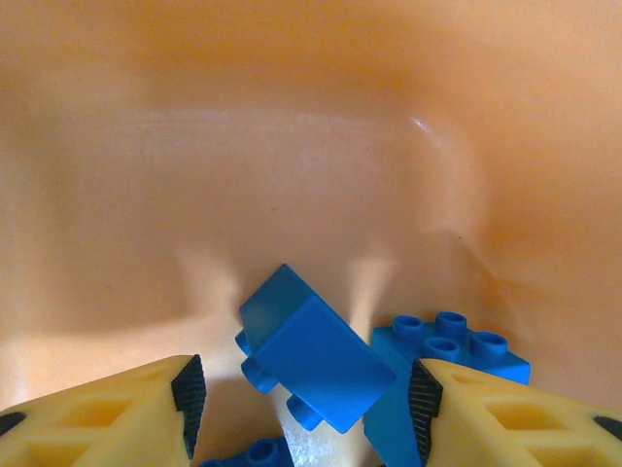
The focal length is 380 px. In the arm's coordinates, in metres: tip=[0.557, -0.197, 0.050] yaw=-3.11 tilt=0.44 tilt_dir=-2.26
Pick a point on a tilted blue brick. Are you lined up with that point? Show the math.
Tilted blue brick: at (311, 355)
Going straight down, the gripper lands at: (307, 376)
Gap right in the picture ~ -0.002 m
Gap up in the picture ~ 0.009 m
Picture right, in the arm's axes = (cos(yaw), sin(yaw)) = (cos(-3.11), sin(-3.11)) = (-1.000, -0.032)
Picture up, in the arm's axes = (-sin(yaw), cos(yaw)) = (0.032, -1.000)
Move = gap right * picture right + gap up * picture up = -0.002 * (-1.000, -0.032) + 0.009 * (0.032, -1.000) = (0.002, -0.009) m
New position = tip + move = (0.557, -0.197) + (0.002, -0.009) = (0.559, -0.206) m
Distance to move = sqrt(0.002**2 + (-0.009)**2) = 0.009 m
Lined up (within 0.02 m)? 0.009 < 0.02, so yes
